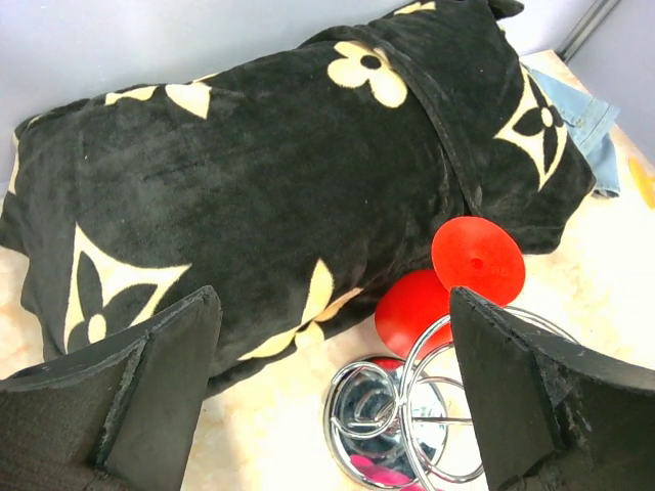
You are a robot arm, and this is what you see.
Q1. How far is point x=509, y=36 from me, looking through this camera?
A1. about 28.1 inches

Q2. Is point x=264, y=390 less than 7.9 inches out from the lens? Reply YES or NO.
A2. NO

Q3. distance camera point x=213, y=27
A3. about 17.7 inches

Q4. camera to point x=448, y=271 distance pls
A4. about 11.5 inches

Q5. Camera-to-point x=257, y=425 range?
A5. about 17.6 inches

